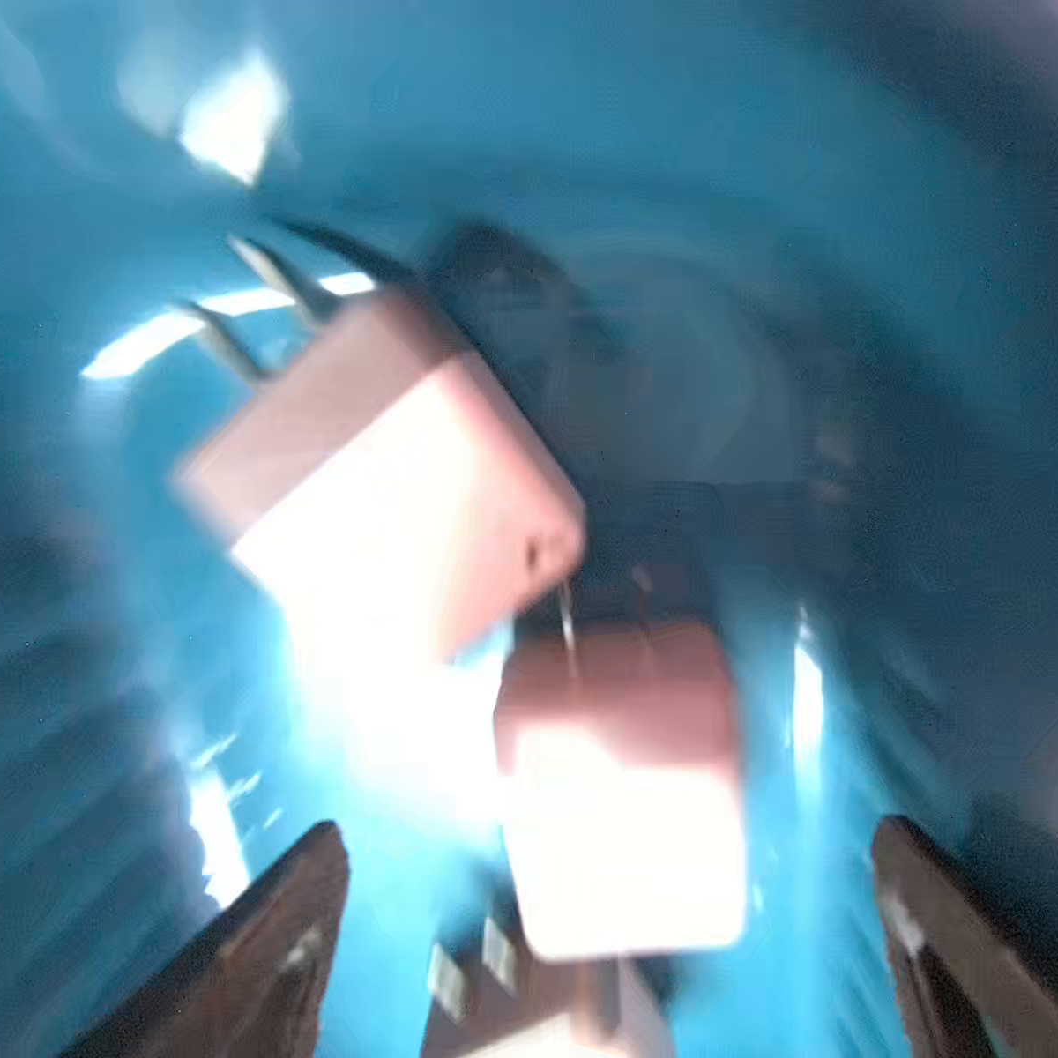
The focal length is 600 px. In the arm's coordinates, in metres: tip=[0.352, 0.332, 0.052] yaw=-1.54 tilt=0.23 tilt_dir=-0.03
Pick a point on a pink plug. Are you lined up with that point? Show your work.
Pink plug: pixel (626, 778)
Spot straight below the gripper: (615, 842)
Offset right in the image ≈ 0.002 m
Offset up in the image ≈ 0.011 m
Image right, in the arm's axes = (cos(yaw), sin(yaw)) = (cos(-1.54), sin(-1.54)) = (0.031, -1.000)
Image up, in the arm's axes = (-sin(yaw), cos(yaw)) = (1.000, 0.031)
Move = offset right × image right + offset up × image up = 0.002 × (0.031, -1.000) + 0.011 × (1.000, 0.031) = (0.011, -0.002) m
New position = tip + move = (0.352, 0.332) + (0.011, -0.002) = (0.363, 0.330) m
Length of the move = √(0.011² + (-0.002)²) = 0.011 m
Lined up (within 0.02 m)? 0.011 < 0.02, so yes
